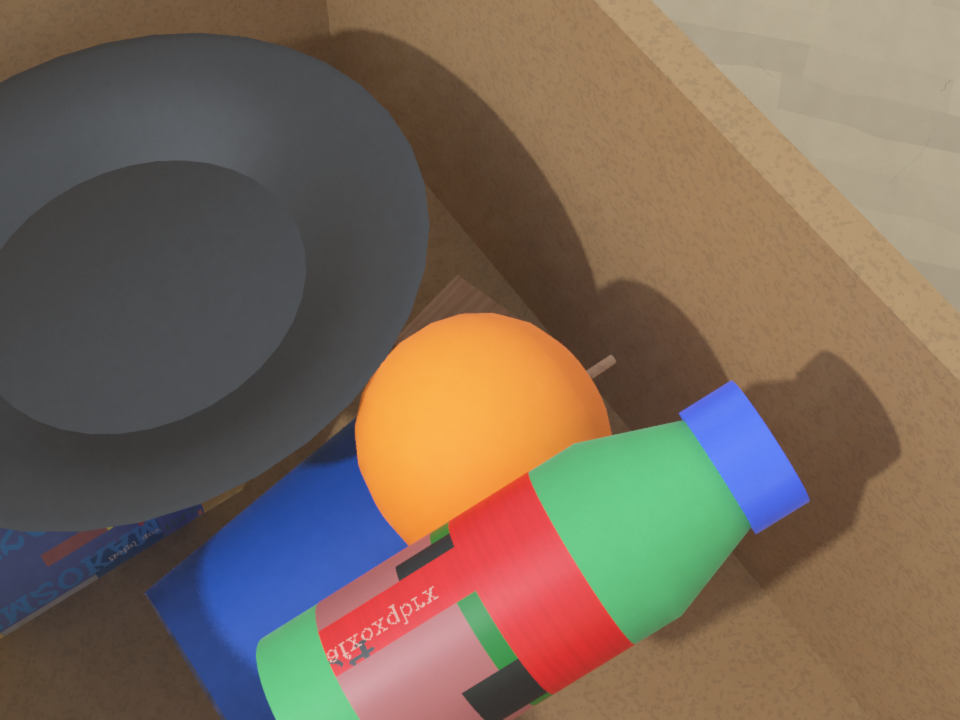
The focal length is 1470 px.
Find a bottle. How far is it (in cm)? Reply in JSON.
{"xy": [538, 576], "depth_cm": 29.3}
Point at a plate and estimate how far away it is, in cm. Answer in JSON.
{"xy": [189, 270], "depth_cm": 39.4}
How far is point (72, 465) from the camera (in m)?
0.356
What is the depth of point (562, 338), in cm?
49.6
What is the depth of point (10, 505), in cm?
34.3
